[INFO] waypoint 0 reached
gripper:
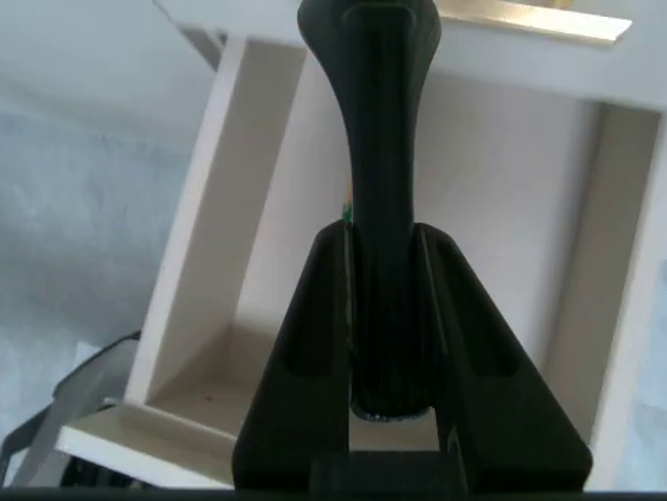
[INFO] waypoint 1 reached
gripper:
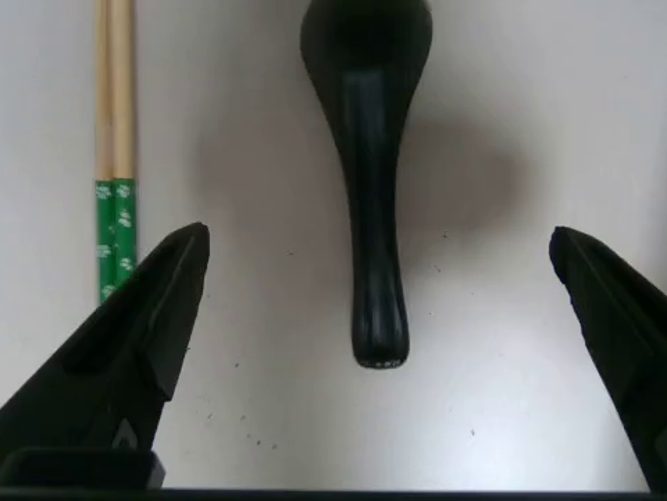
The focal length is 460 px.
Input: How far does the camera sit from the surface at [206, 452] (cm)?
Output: 20.2
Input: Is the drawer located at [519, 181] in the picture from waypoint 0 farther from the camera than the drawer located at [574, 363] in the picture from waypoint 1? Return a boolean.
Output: True
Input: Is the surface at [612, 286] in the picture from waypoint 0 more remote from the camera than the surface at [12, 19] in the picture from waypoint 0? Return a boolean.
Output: False
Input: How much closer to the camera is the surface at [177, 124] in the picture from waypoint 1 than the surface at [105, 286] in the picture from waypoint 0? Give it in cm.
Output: 82.1
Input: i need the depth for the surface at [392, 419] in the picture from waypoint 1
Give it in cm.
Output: 19.2
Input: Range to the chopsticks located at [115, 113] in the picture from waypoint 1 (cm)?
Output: 17.2
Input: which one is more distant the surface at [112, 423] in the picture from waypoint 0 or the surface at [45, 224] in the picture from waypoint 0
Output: surface at [45, 224] in the picture from waypoint 0
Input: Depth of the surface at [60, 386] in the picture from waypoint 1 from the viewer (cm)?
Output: 7.3
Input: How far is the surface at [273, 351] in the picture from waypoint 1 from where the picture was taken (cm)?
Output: 19.0
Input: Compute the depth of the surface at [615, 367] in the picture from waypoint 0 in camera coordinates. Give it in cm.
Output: 32.2
